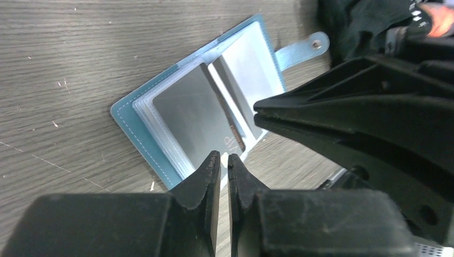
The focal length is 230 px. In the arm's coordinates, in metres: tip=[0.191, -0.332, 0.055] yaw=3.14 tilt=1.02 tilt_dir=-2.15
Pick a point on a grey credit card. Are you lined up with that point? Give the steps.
Grey credit card: at (199, 120)
Where the gripper would land, going straight down: (199, 152)
Error right in the picture: about -0.001 m
Error up in the picture: about 0.023 m
Picture right, in the arm's axes = (cos(yaw), sin(yaw)) = (cos(3.14), sin(3.14)) = (-1.000, 0.002)
Picture up, in the arm's axes = (-sin(yaw), cos(yaw)) = (-0.002, -1.000)
Move = error right * picture right + error up * picture up = -0.001 * (-1.000, 0.002) + 0.023 * (-0.002, -1.000) = (0.001, -0.023) m
Goal = tip + move = (0.191, -0.332) + (0.001, -0.023) = (0.192, -0.355) m
Length of the move = sqrt(0.001^2 + (-0.023)^2) = 0.023 m
Lined up (within 0.02 m)? 0.023 >= 0.02, so no
